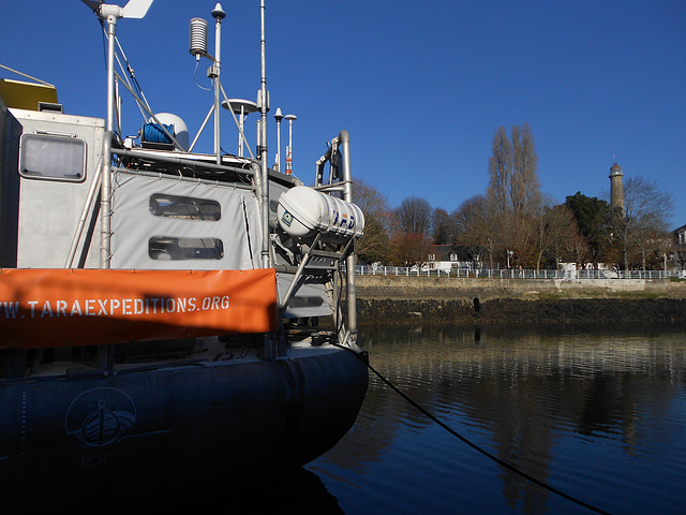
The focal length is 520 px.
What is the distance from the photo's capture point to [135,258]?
705 centimetres

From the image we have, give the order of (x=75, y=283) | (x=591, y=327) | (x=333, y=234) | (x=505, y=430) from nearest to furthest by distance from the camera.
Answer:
(x=75, y=283) < (x=333, y=234) < (x=505, y=430) < (x=591, y=327)

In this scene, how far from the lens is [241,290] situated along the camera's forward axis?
6.62 metres

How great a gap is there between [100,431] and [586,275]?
2096 inches

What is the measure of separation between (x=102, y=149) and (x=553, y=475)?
28.0ft

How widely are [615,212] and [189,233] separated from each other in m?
64.9

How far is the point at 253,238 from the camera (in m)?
7.91

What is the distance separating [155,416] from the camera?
5664 millimetres

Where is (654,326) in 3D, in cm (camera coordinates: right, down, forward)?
(2321, 515, 3884)

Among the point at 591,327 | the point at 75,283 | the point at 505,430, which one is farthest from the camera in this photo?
the point at 591,327

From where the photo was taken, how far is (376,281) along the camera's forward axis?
41.7 metres

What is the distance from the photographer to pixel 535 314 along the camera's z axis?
1663 inches

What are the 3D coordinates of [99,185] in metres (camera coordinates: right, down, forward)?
(-3.21, -0.95, 6.86)

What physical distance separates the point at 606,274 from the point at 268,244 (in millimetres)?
52367

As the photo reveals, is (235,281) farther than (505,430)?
No

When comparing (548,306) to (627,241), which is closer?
(548,306)

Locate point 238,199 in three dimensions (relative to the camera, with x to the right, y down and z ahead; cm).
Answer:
(-157, -88, 781)

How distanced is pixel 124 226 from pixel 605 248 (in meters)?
64.9

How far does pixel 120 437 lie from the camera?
5.46 meters

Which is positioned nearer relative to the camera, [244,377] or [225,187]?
[244,377]

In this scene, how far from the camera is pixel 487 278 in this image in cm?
4691

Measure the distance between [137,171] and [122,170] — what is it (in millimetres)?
186

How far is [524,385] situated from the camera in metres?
16.2
